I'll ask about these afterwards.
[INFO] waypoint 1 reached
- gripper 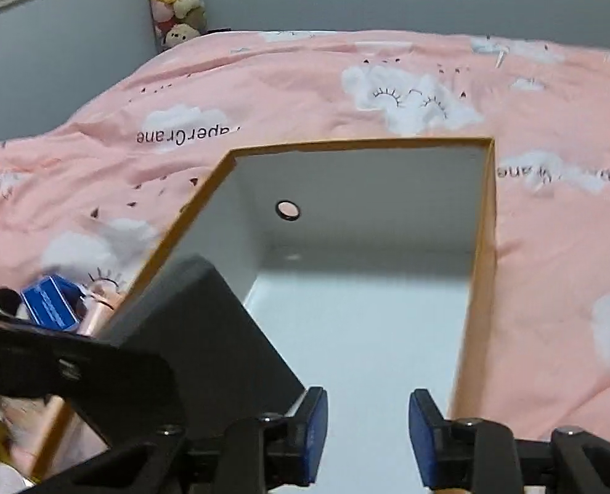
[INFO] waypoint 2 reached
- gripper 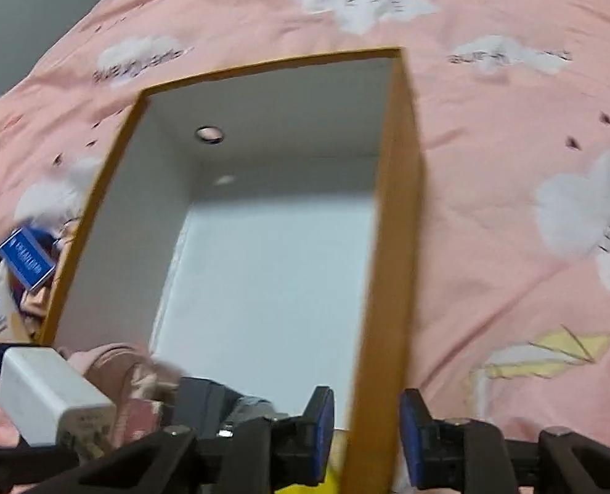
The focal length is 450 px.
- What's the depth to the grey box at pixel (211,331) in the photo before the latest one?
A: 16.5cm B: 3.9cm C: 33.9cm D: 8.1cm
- A
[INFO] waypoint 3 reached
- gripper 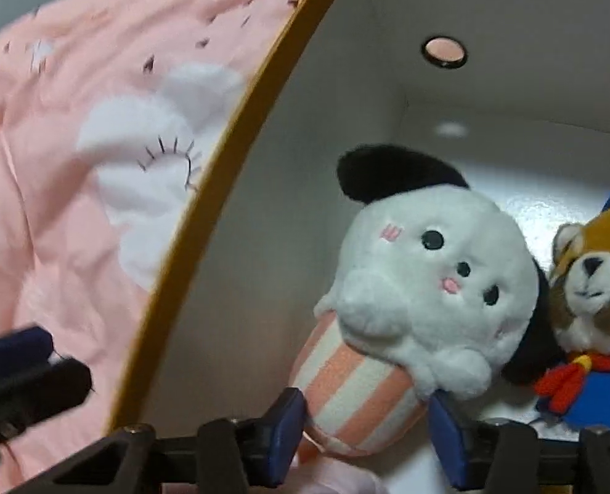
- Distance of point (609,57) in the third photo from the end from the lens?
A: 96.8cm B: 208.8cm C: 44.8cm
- A
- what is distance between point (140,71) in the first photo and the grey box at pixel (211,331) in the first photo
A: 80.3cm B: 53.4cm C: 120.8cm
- C
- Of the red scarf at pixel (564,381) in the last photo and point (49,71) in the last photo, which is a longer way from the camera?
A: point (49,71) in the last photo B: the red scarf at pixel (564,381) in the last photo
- A
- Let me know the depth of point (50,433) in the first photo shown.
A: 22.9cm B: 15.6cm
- A
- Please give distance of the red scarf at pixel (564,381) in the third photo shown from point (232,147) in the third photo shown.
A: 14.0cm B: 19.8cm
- A
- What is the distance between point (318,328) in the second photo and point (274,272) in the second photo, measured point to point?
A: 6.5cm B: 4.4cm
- A
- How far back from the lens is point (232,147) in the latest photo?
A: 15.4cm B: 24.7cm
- A
